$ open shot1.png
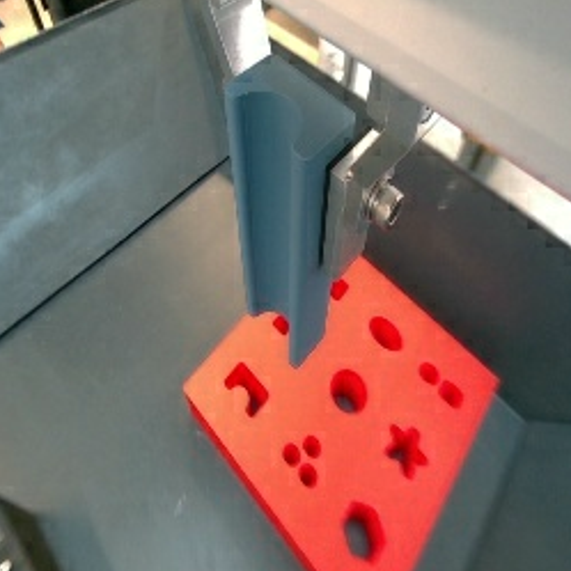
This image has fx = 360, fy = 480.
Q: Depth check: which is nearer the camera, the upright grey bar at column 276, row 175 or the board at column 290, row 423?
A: It's the upright grey bar.
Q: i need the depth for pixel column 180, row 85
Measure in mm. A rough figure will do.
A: I'd say 528 mm.
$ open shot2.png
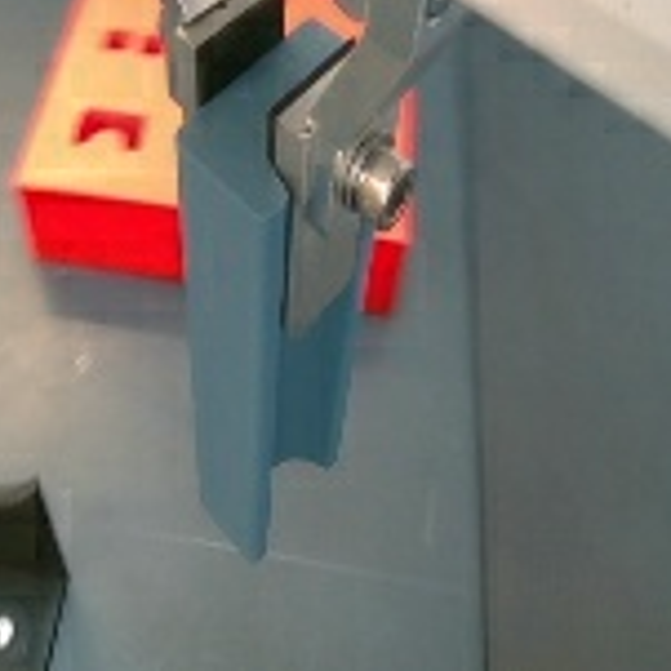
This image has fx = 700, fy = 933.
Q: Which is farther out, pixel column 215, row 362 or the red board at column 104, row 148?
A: The red board at column 104, row 148 is further.
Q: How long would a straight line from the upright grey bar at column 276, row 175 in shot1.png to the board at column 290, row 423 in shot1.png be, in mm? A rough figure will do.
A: Best guess: 246 mm.
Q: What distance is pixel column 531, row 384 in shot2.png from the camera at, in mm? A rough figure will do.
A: Looks like 389 mm.
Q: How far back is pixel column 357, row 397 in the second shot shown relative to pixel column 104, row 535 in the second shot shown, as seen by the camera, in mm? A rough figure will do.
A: Depth difference is 63 mm.
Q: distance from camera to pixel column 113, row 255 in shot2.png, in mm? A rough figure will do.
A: Roughly 418 mm from the viewpoint.
